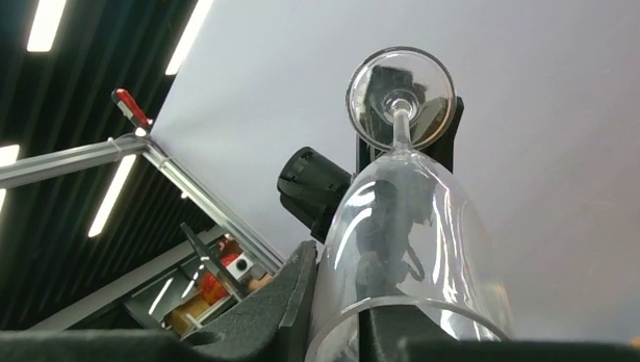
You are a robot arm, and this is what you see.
The surface at (375, 48) sits 75.9cm from the camera.
From where the picture was taken, the surface at (330, 207) is about 42.4cm away.
Depth-wise, the surface at (475, 16) exceeds the surface at (284, 298) by 58.0cm.
From where the picture was taken, the surface at (6, 214) is about 279.8cm away.
In this photo, of the surface at (130, 29) and the surface at (107, 246), the one closer to the camera is the surface at (130, 29).
